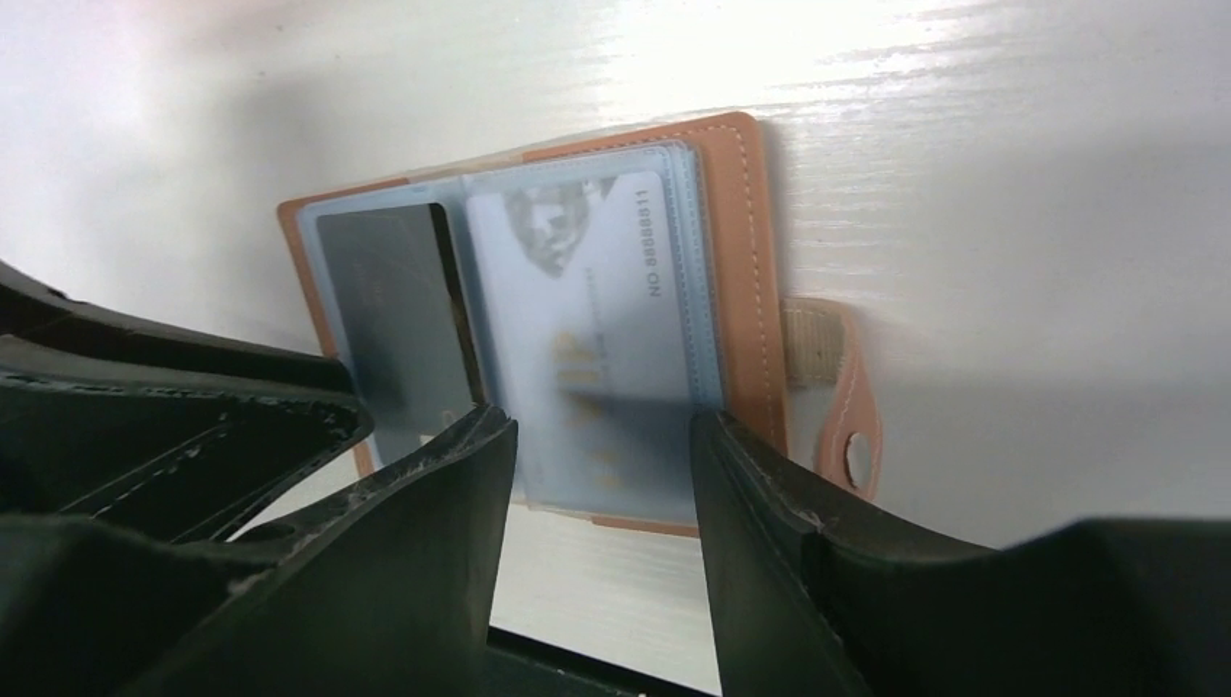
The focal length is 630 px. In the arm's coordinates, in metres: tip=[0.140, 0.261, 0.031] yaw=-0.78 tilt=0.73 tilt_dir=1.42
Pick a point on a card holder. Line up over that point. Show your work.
Card holder: pixel (767, 344)
Spot straight below the gripper: (627, 401)
Error right in the picture ~ 0.034 m
Error up in the picture ~ 0.020 m
Picture right, in the arm's axes = (cos(yaw), sin(yaw)) = (cos(-0.78), sin(-0.78)) = (0.711, -0.703)
Picture up, in the arm's axes = (-sin(yaw), cos(yaw)) = (0.703, 0.711)
Move = error right * picture right + error up * picture up = 0.034 * (0.711, -0.703) + 0.020 * (0.703, 0.711) = (0.038, -0.010) m
Goal = tip + move = (0.140, 0.261) + (0.038, -0.010) = (0.178, 0.251) m
Distance to move = sqrt(0.038**2 + (-0.010)**2) = 0.039 m
Already lined up (within 0.02 m)? 0.039 >= 0.02, so no
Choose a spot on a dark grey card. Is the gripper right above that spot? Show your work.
Dark grey card: pixel (386, 247)
Spot straight below the gripper: (627, 401)
Error right in the picture ~ -0.078 m
Error up in the picture ~ 0.034 m
Picture right, in the arm's axes = (cos(yaw), sin(yaw)) = (cos(-0.78), sin(-0.78)) = (0.711, -0.703)
Picture up, in the arm's axes = (-sin(yaw), cos(yaw)) = (0.703, 0.711)
Move = error right * picture right + error up * picture up = -0.078 * (0.711, -0.703) + 0.034 * (0.703, 0.711) = (-0.032, 0.079) m
Goal = tip + move = (0.140, 0.261) + (-0.032, 0.079) = (0.108, 0.340) m
Distance to move = sqrt((-0.032)**2 + 0.079**2) = 0.085 m
Lined up (within 0.02 m)? 0.085 >= 0.02, so no
